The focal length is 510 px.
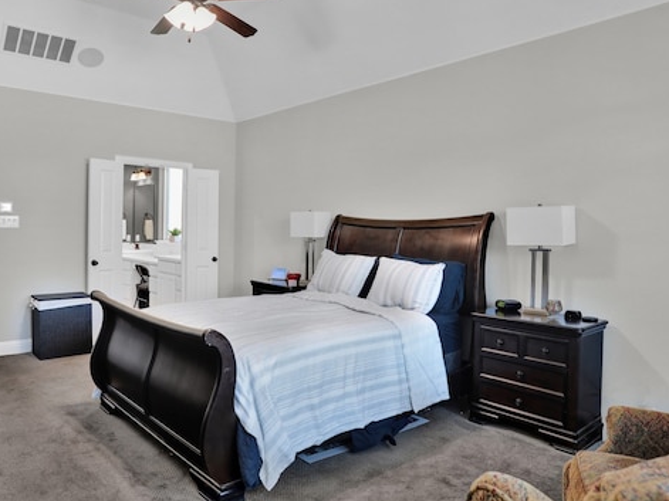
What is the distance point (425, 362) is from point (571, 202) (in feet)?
5.15

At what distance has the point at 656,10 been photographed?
334cm

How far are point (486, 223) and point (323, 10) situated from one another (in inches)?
95.2

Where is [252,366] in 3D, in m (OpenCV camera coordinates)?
(-0.42, 0.59, 2.58)

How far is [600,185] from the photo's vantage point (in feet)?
11.9

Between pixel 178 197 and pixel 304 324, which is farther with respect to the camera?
pixel 178 197

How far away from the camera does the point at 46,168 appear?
535 cm

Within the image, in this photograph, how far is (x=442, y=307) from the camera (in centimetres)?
399

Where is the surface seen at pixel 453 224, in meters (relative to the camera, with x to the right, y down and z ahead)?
(1.00, -0.22, 4.36)

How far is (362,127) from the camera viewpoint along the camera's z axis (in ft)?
17.2

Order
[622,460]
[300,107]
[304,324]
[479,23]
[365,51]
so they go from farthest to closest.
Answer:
[300,107]
[365,51]
[479,23]
[304,324]
[622,460]

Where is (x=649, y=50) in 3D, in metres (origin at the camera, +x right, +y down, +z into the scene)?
(2.03, -1.30, 3.39)

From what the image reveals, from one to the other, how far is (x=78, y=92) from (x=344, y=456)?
15.8 ft

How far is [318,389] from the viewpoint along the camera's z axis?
286 cm

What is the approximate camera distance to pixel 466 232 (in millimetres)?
4263

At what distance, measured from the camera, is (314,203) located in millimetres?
5808

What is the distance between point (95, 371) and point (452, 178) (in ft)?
10.7

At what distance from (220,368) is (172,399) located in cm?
54

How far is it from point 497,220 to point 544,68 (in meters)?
1.20

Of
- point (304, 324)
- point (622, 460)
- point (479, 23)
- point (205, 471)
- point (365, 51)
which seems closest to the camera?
point (622, 460)

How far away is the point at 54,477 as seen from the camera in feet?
8.94

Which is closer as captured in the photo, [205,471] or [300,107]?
[205,471]

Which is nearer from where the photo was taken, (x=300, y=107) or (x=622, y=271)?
(x=622, y=271)
